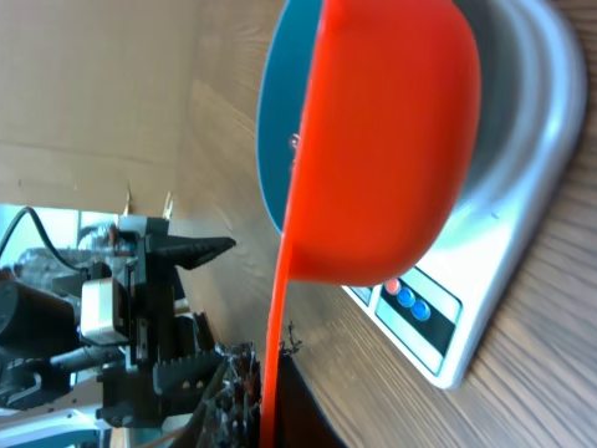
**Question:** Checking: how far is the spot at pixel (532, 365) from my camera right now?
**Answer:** roughly 8.4 in

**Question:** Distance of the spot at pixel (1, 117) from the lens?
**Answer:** roughly 30.6 in

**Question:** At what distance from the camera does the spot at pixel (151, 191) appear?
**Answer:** roughly 40.2 in

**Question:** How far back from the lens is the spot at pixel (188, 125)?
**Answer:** roughly 37.5 in

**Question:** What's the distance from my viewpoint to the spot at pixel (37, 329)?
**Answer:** roughly 12.6 in

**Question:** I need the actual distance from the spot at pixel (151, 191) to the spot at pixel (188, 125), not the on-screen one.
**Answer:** roughly 8.1 in

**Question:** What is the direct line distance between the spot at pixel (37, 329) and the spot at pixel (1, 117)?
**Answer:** roughly 26.6 in

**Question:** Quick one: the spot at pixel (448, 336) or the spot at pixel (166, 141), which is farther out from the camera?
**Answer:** the spot at pixel (166, 141)

